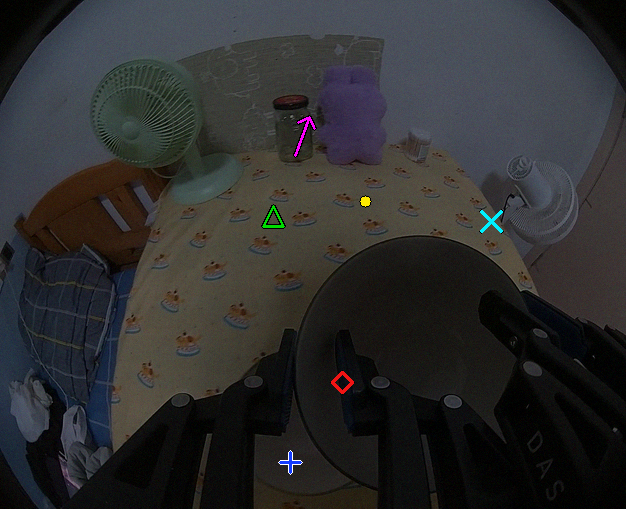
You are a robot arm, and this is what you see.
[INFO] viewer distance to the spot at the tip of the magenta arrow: 40.7 cm
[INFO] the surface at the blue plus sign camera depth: 20.3 cm
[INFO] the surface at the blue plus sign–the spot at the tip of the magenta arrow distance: 55.7 cm
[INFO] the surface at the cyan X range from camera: 38.4 cm
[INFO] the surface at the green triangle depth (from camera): 39.5 cm
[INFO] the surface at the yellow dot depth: 40.8 cm
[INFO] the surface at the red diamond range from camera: 8.5 cm
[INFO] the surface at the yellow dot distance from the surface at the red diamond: 37.2 cm
